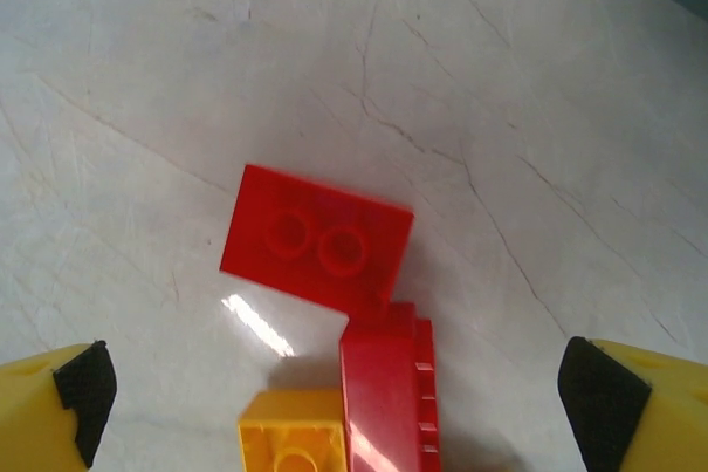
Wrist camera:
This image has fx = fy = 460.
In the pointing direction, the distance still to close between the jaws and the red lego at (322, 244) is 37 mm.
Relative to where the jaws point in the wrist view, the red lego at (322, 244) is 6 mm up.
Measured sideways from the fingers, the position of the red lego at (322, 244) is 3 mm left.
